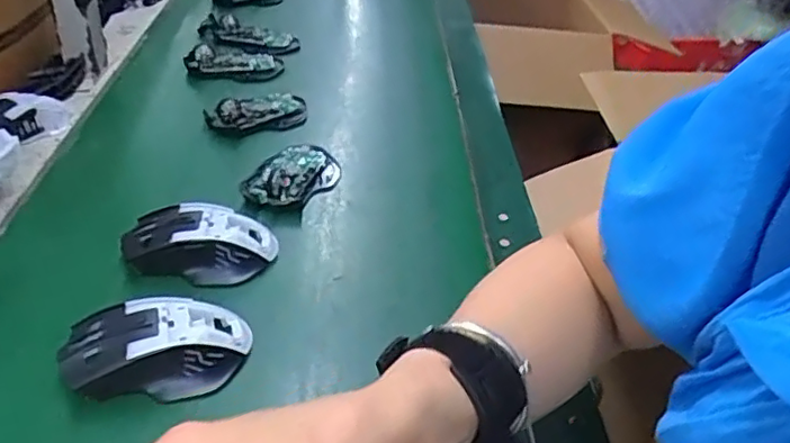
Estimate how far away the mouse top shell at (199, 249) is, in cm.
51.6
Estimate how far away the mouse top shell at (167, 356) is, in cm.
42.7
